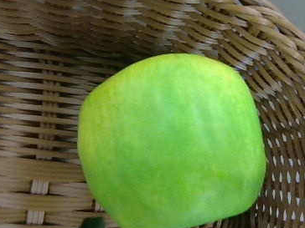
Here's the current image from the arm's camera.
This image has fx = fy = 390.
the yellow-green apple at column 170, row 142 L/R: left
